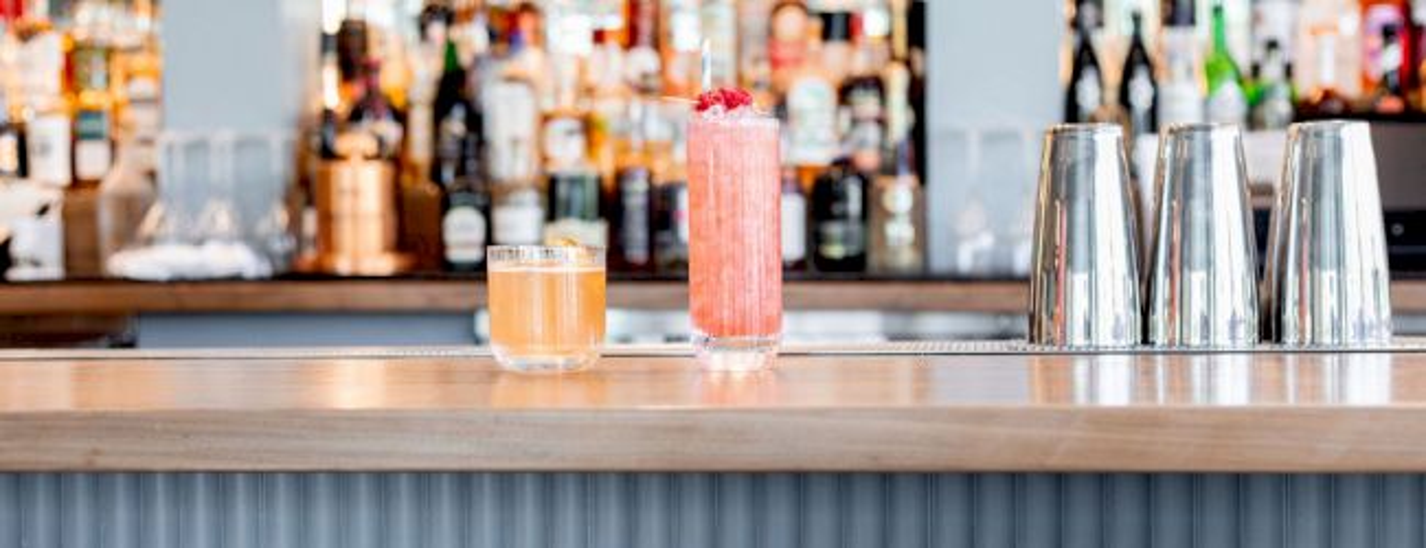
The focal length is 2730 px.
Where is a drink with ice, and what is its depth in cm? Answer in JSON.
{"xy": [733, 233], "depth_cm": 200.6}
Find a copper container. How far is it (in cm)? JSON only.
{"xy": [358, 218], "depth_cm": 344.5}
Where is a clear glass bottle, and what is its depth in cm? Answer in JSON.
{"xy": [898, 218], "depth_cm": 346.6}
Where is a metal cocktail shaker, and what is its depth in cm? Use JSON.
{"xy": [1084, 242], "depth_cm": 212.9}
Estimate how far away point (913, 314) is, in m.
3.183
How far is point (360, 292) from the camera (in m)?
3.175
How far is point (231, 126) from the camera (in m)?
3.460
